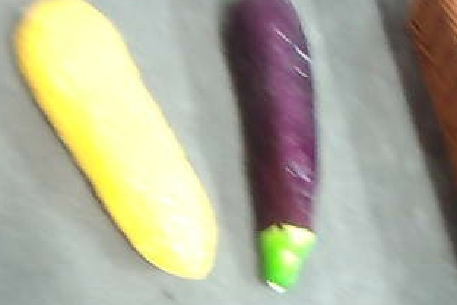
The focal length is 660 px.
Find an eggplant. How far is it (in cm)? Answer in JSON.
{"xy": [267, 51], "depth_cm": 34.3}
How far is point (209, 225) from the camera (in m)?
0.295
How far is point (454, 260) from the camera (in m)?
0.410
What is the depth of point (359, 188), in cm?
38.8
